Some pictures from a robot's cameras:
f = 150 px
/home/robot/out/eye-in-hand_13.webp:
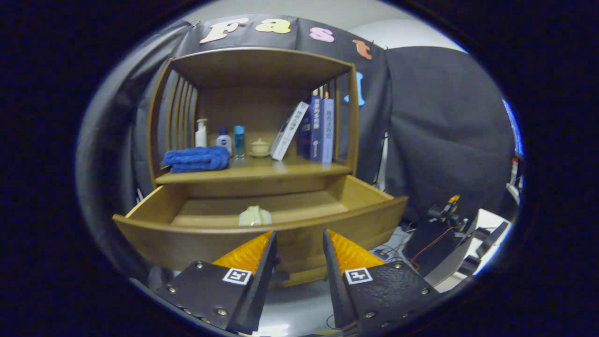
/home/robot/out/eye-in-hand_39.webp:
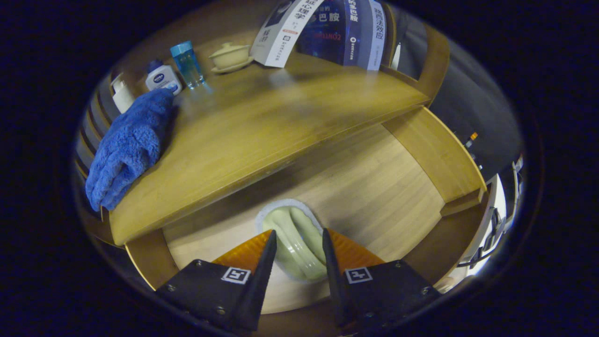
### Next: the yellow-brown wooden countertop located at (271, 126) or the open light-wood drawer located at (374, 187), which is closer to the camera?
In this photo, of the yellow-brown wooden countertop located at (271, 126) and the open light-wood drawer located at (374, 187), the one closer to the camera is the yellow-brown wooden countertop.

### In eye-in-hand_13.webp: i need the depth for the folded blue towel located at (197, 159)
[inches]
The folded blue towel located at (197, 159) has a depth from the camera of 12.5 in.

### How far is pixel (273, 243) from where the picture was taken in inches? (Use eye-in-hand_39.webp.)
The estimated depth of pixel (273, 243) from the camera is 4.9 in.

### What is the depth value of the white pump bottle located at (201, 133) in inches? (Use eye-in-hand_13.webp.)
The depth of the white pump bottle located at (201, 133) is 18.9 in.

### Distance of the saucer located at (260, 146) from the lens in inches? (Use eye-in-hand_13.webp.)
Measured from the camera, the saucer located at (260, 146) is 21.5 in away.

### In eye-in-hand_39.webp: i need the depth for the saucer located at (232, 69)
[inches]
Looking through the camera, the saucer located at (232, 69) is about 7.5 in away.

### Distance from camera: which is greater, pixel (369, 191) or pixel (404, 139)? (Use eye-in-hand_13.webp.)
From the camera's viewpoint, the farther of pixel (369, 191) and pixel (404, 139) is pixel (404, 139).

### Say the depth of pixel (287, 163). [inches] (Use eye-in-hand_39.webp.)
The z-distance from the camera to pixel (287, 163) is 4.3 in.

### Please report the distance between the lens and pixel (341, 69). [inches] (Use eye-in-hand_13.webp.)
The range from the camera to pixel (341, 69) is 14.7 in.

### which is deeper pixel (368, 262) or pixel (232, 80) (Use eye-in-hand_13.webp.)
Of pixel (368, 262) and pixel (232, 80), the one sitting further away is pixel (232, 80).

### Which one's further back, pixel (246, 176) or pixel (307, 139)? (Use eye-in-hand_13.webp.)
When pixel (246, 176) and pixel (307, 139) are compared by camera distance, the farther is pixel (307, 139).

